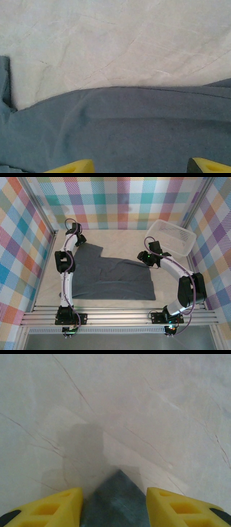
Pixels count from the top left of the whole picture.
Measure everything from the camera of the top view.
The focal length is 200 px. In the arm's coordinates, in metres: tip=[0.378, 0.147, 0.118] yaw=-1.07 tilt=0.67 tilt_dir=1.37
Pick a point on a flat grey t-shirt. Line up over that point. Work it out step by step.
Flat grey t-shirt: at (145, 123)
Where the gripper would land: (200, 126)
Offset right in the picture ≈ -0.058 m
Offset up in the picture ≈ -0.001 m
Picture right, in the arm's axes = (cos(yaw), sin(yaw)) = (cos(-1.07), sin(-1.07)) = (0.480, -0.877)
Picture up, in the arm's axes = (-sin(yaw), cos(yaw)) = (0.877, 0.480)
Move = offset right × picture right + offset up × picture up = -0.058 × (0.480, -0.877) + (-0.001) × (0.877, 0.480) = (-0.029, 0.050) m
Target = tip + move = (0.378, 0.147) + (-0.029, 0.050) = (0.349, 0.197) m
Distance to move = √((-0.029)² + 0.050²) = 0.058 m
Lined up before the move (within 0.02 m)? 0.058 ≥ 0.02, so no
